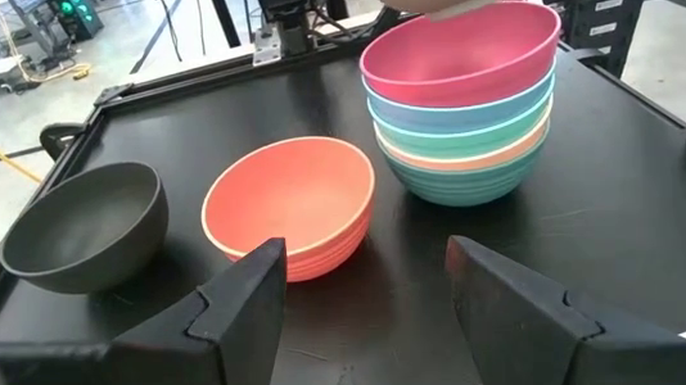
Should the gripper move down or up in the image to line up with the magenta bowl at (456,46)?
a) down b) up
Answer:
b
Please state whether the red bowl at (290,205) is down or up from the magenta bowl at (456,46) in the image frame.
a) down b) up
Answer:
a
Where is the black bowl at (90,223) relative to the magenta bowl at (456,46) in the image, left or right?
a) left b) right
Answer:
a
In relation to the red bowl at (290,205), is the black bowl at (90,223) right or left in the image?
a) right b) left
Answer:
b
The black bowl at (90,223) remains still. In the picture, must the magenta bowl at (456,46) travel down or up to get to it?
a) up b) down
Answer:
b
